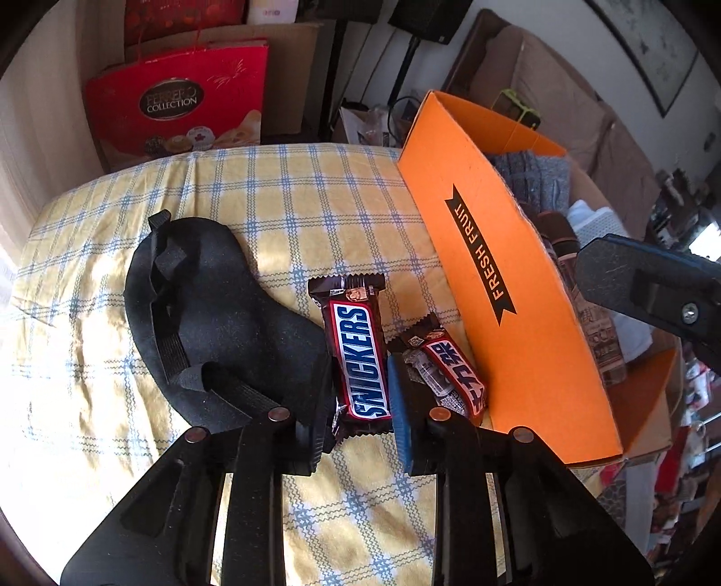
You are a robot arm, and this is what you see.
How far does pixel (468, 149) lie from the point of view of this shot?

15.3 centimeters

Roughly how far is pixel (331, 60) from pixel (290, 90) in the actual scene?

21.8 centimeters

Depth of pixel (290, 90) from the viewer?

43.9 centimeters

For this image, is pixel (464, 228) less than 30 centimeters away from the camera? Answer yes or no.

yes

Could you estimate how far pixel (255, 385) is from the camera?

12.8 centimeters

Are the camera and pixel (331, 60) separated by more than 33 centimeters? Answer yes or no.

yes

